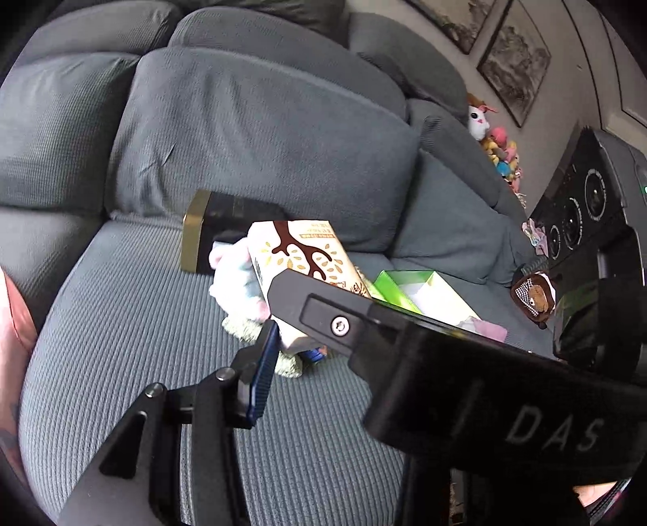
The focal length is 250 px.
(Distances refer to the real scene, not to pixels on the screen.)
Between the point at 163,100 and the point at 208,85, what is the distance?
0.285 ft

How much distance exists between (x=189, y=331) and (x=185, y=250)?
0.388 ft

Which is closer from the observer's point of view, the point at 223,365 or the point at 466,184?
the point at 223,365

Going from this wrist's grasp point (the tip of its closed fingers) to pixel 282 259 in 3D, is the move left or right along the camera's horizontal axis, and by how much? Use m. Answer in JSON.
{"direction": "left", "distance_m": 0.021}

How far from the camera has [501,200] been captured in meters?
1.05

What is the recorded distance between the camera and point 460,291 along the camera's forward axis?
0.75 meters

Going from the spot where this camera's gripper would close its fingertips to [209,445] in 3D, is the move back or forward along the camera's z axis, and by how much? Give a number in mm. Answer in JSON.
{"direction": "back", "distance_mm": 86}

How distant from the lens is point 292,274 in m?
0.09

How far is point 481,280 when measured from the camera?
3.130 ft

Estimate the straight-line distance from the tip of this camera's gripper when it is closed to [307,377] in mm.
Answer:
179

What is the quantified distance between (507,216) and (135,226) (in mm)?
1539

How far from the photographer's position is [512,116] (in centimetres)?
100.2

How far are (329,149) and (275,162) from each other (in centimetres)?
11.1

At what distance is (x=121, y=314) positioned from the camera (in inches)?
8.92

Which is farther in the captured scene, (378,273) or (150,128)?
(378,273)

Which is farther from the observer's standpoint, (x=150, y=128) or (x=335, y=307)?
(x=150, y=128)

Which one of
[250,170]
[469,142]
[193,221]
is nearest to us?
[193,221]

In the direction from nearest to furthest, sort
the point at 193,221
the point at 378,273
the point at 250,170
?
1. the point at 193,221
2. the point at 250,170
3. the point at 378,273

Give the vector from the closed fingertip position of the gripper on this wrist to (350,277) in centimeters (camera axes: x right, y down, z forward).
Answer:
(1.5, -2.8, 0.2)

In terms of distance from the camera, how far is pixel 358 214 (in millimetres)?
538

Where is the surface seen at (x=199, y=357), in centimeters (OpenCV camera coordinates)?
(-13.9, 10.3, 24.1)

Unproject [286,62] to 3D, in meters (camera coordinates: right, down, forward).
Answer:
(-0.087, -0.482, 0.441)

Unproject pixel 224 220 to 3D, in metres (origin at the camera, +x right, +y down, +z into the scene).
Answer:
(-0.136, -0.062, 0.319)

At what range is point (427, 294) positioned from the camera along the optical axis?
1.748 feet

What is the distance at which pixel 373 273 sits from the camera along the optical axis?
567 mm

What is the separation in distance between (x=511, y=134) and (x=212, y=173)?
5.630 feet

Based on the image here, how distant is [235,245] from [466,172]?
0.94 metres
